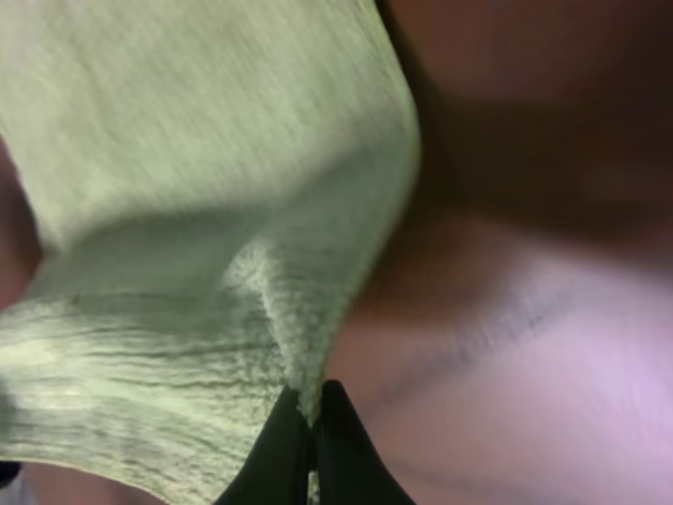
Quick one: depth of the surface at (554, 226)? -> Close to 106 mm.
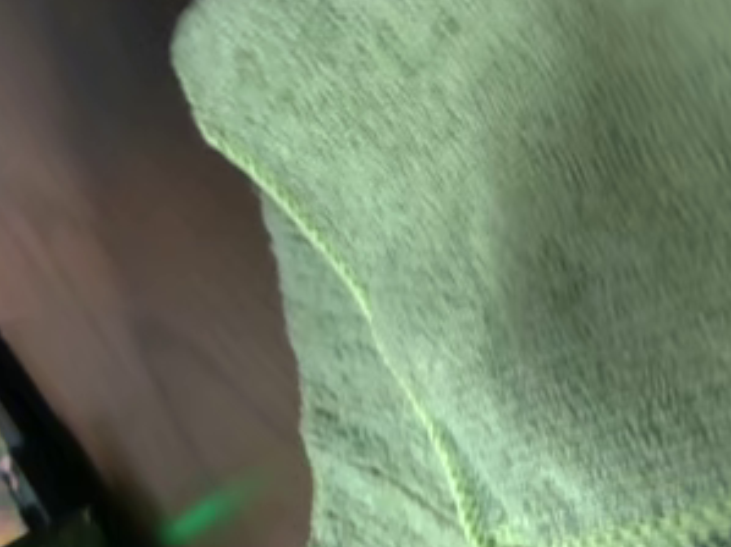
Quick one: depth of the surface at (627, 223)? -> Close to 98 mm.
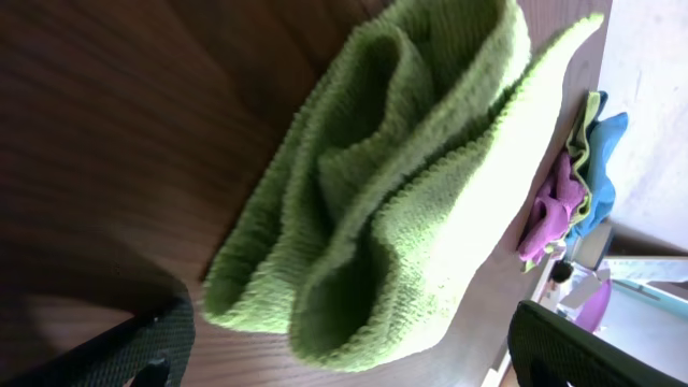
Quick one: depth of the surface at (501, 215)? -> Close to 160 mm.
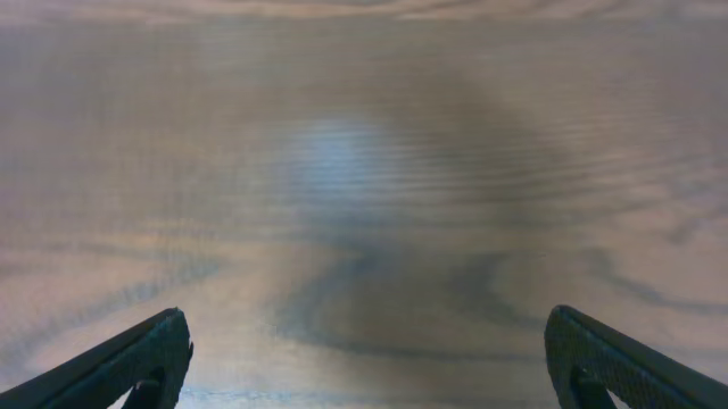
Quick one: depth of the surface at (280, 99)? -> Close to 239 mm.
